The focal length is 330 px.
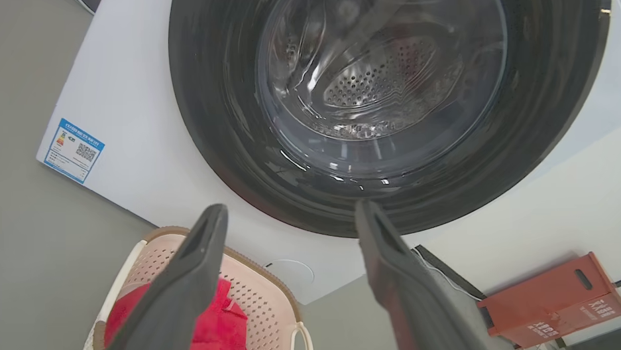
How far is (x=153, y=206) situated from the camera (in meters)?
0.55

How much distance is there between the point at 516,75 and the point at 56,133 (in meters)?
0.63

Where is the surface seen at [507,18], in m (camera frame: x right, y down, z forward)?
(0.213, -0.170, 0.348)

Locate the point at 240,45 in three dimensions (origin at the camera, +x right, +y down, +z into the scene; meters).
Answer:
(-0.082, -0.152, 0.369)

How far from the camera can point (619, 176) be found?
1082 millimetres

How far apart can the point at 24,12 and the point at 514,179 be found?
3.366 feet

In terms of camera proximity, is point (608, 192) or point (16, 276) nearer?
point (16, 276)

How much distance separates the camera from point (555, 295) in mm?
1357

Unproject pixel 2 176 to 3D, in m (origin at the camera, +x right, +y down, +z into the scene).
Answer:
(-0.473, 0.004, 0.456)

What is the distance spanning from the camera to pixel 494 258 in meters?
1.34

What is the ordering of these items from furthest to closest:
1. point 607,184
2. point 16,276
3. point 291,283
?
point 607,184, point 291,283, point 16,276

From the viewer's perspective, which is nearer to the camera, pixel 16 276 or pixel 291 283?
pixel 16 276

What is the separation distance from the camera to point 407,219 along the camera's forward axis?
0.50 metres

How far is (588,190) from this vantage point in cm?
111.5

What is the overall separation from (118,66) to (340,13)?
28.9 cm

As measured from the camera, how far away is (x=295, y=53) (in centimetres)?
41.2

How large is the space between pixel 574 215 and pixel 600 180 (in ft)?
0.55

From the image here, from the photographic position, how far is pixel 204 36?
1.139 feet

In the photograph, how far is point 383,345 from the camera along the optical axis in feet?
2.86

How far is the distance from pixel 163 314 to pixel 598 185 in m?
1.44

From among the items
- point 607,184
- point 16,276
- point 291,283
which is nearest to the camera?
point 16,276

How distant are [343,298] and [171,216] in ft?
1.70

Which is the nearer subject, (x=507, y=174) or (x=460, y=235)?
(x=507, y=174)
